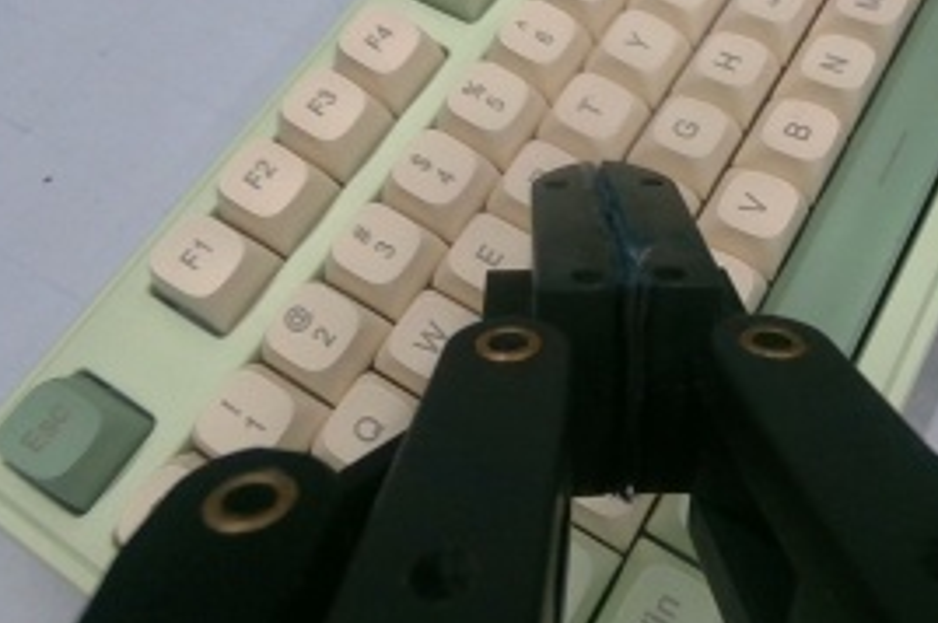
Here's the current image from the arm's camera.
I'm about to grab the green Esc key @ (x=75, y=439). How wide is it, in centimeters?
1.9 centimeters

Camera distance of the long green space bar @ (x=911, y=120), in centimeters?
14.7 centimeters

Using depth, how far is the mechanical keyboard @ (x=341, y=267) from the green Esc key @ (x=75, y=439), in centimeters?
5.2 centimeters

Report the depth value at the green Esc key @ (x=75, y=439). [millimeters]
127 millimeters

